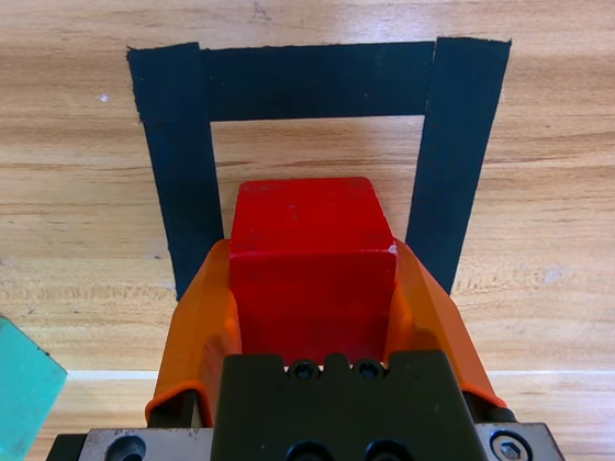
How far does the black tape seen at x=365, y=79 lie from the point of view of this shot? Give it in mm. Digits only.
119
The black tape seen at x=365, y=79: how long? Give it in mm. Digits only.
62
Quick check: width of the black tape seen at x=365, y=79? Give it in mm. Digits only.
19
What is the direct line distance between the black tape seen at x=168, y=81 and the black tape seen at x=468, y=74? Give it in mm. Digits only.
83
